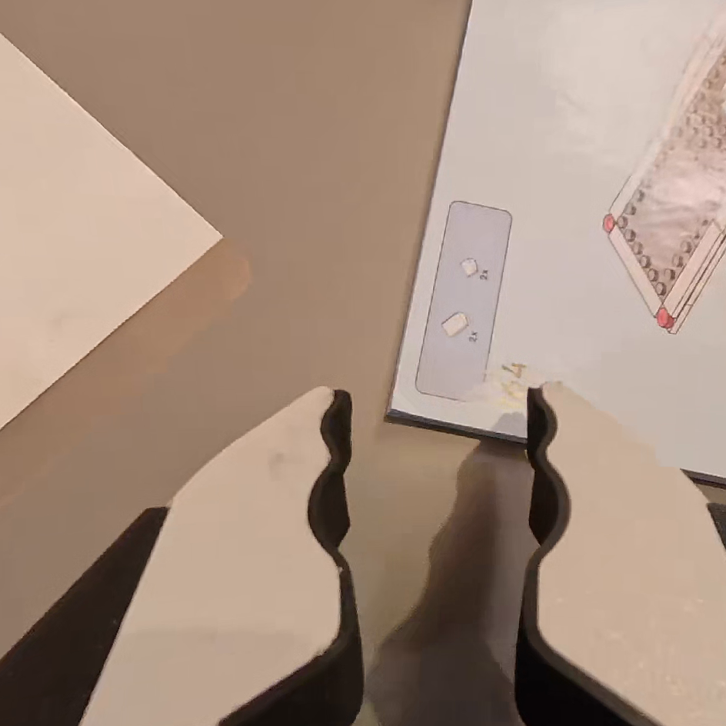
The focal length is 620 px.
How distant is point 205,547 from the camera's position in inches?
3.39

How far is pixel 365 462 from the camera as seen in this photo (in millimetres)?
154

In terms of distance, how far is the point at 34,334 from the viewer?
166mm

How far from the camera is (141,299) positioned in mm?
168

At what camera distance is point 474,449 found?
0.506ft
